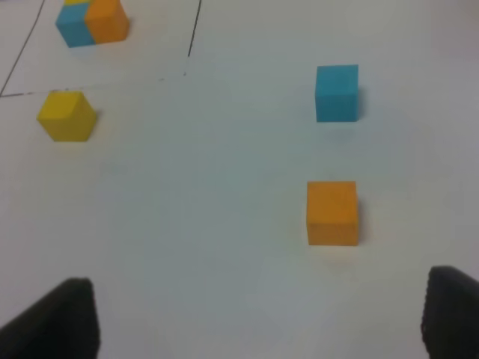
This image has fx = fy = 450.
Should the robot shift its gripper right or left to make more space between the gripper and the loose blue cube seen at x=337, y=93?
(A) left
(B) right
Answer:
A
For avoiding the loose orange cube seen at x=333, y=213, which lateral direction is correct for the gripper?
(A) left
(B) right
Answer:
A
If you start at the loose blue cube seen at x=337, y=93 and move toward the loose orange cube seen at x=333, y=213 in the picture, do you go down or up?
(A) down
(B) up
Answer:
A
